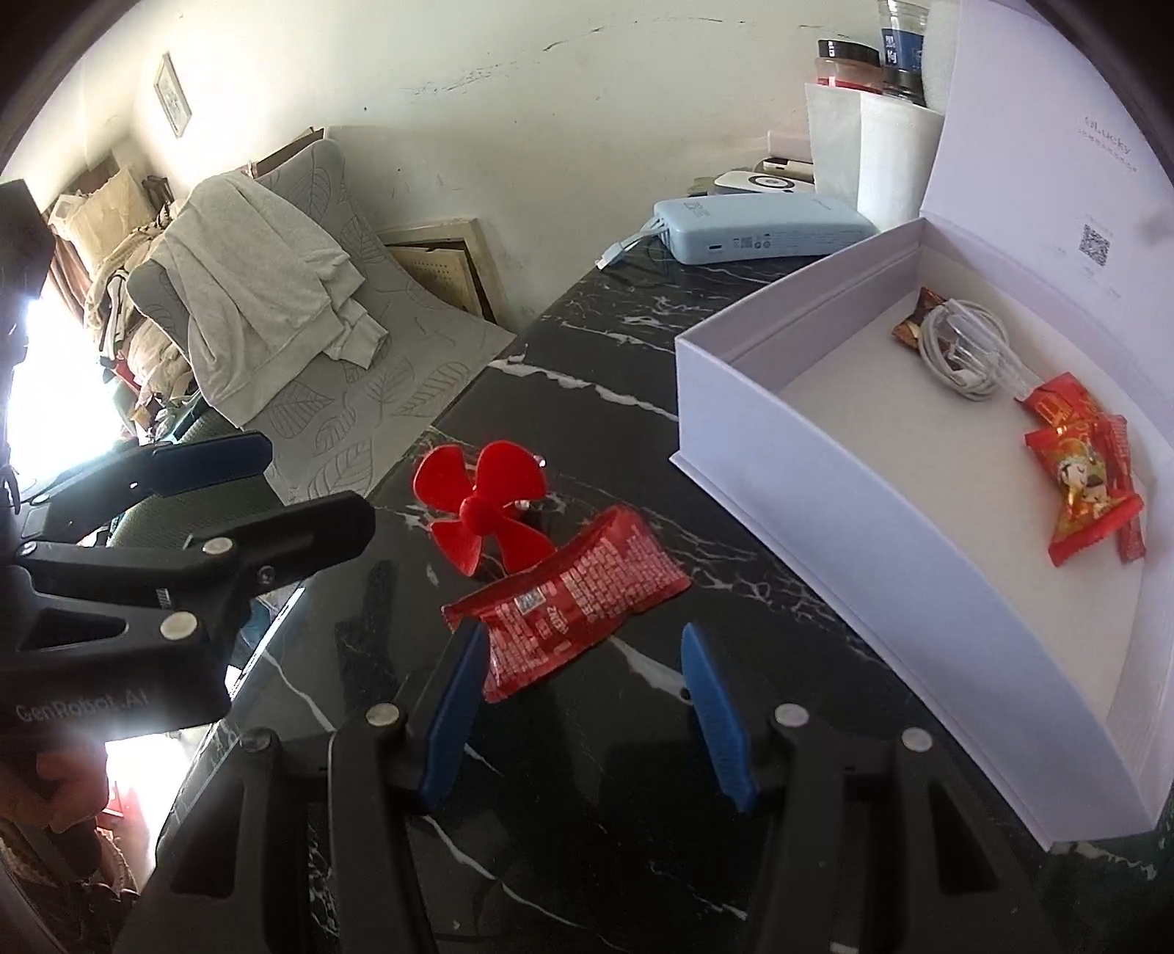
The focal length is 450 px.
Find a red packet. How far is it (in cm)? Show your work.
Location: (544, 614)
Opposite edges: (541, 562), (591, 646)
Size in the image = √((591 - 541)² + (646 - 562)²) = 98 px
Real size ≈ 3.2 cm
Depth = focal length × real size / size in the image = 450 × 3.2 / 98 = 14.7 cm
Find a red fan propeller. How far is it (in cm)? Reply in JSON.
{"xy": [507, 468], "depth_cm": 14.0}
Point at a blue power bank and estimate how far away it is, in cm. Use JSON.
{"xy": [706, 230], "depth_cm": 23.4}
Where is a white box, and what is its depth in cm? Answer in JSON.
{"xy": [850, 409], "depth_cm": 16.7}
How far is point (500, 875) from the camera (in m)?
0.10
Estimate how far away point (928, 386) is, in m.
0.17
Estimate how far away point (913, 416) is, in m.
0.16
